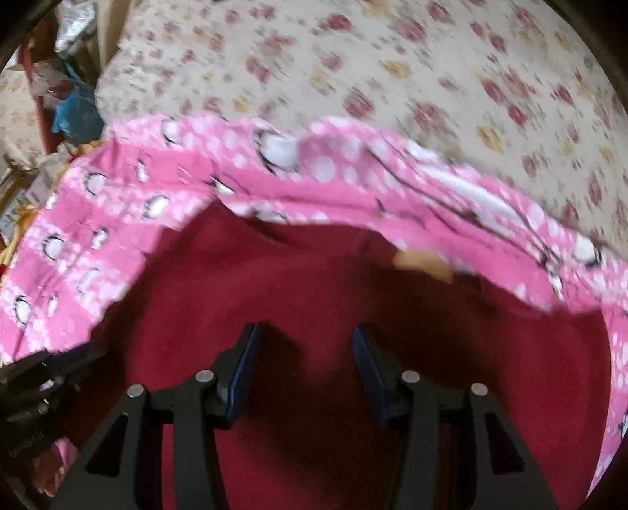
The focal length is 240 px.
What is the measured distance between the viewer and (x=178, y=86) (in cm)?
26.8

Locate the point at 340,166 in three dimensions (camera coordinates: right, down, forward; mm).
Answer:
(31, -83, 183)

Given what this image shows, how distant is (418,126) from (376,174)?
5.8 centimetres

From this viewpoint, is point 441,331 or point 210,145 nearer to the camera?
point 441,331

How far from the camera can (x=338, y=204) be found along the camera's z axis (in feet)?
0.662

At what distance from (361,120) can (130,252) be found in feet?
0.924

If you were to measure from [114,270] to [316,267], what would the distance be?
238mm

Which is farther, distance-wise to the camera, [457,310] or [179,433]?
[457,310]

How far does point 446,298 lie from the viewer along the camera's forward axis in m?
0.112

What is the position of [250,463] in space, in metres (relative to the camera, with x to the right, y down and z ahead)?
(-0.023, 0.084, 0.077)

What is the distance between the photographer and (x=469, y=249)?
161 mm

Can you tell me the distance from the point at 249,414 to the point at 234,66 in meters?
0.348

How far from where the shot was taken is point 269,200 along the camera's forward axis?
0.750 feet

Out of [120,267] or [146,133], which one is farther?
[146,133]

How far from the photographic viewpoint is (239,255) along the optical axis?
0.145 meters

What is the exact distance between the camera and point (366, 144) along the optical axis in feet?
0.524

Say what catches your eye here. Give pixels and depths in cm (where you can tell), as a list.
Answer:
- flat red garment (314, 283): 12.6 cm
- pink blanket (117, 204): 30.1 cm
- blue bag (74, 114)

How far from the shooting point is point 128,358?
11.0 cm
